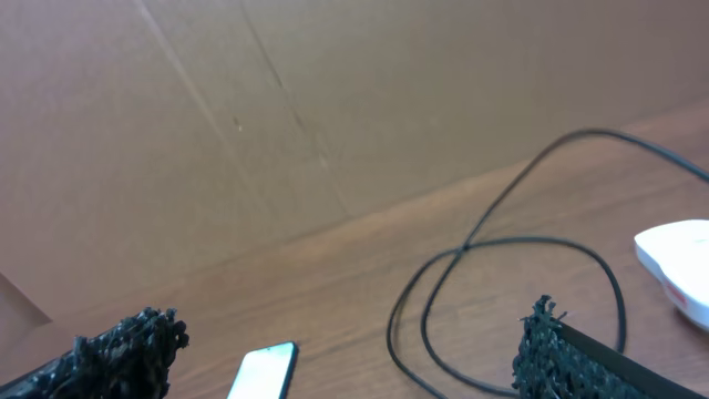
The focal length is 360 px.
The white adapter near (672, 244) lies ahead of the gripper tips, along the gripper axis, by 184mm.
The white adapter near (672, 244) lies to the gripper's right.
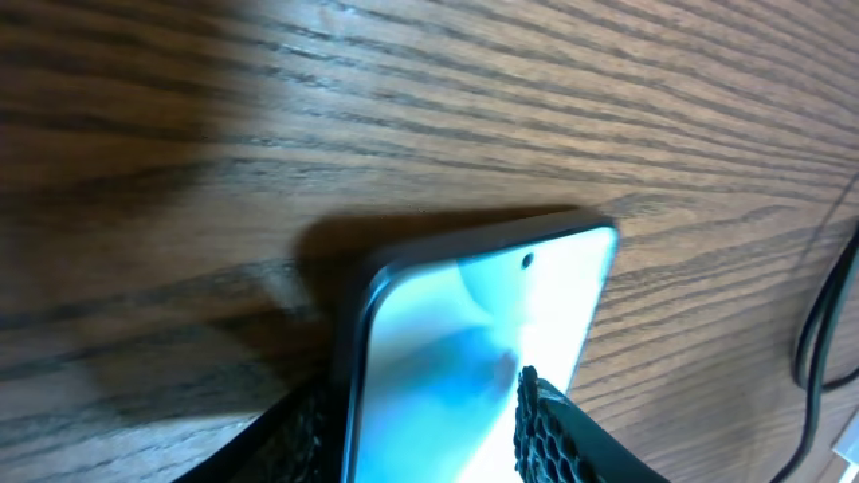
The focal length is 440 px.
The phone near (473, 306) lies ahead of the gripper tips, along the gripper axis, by 6mm.
